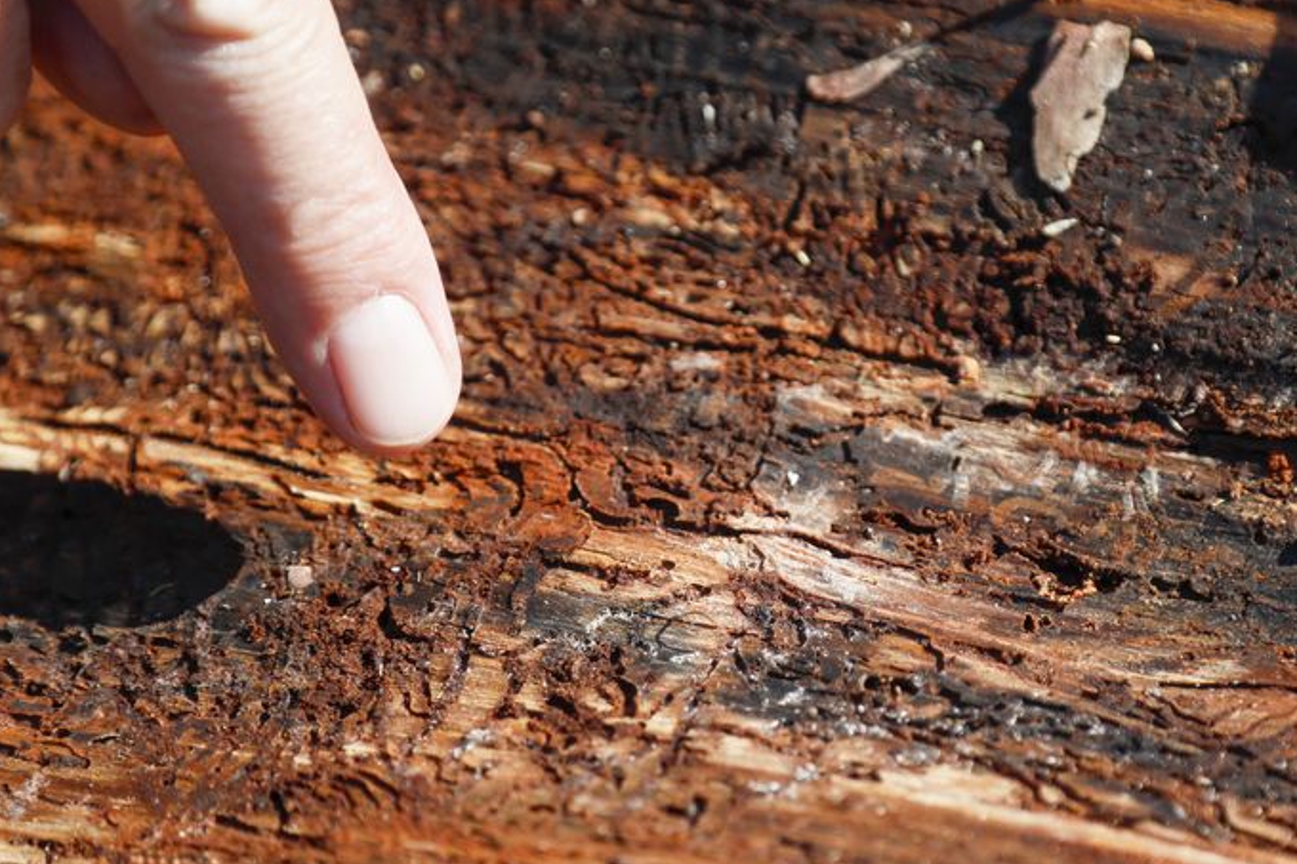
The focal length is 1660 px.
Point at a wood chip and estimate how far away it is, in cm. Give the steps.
Pixel: (1074, 94)
Opposite edges: (1048, 184), (1097, 25)
Apparent size = √((1097 − 1048)² + (184 − 25)²) = 166 px
Actual size ≈ 1.6 cm
Distance = focal length × actual size / apparent size = 1660 × 1.6 / 166 = 16.0 cm
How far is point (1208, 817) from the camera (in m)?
0.135
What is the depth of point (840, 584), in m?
0.147
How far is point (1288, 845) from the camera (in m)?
0.133
